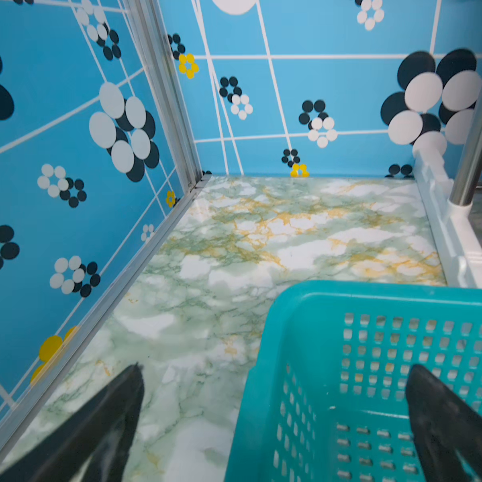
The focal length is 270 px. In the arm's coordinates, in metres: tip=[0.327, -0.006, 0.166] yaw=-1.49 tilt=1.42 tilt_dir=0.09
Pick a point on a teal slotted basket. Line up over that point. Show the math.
Teal slotted basket: pixel (413, 293)
Spot straight below the gripper: (282, 464)
Error right in the picture ≈ 0.092 m
Error up in the picture ≈ 0.074 m
Picture right, in the arm's axes = (cos(yaw), sin(yaw)) = (cos(-1.49), sin(-1.49)) = (0.081, -0.997)
Picture up, in the arm's axes = (-sin(yaw), cos(yaw)) = (0.997, 0.081)
Move = error right × picture right + error up × picture up = 0.092 × (0.081, -0.997) + 0.074 × (0.997, 0.081) = (0.081, -0.086) m
Target = tip + move = (0.327, -0.006) + (0.081, -0.086) = (0.408, -0.092) m
Distance to move = √(0.081² + (-0.086)²) = 0.118 m
Lined up before the move (within 0.02 m)? 0.118 ≥ 0.02, so no
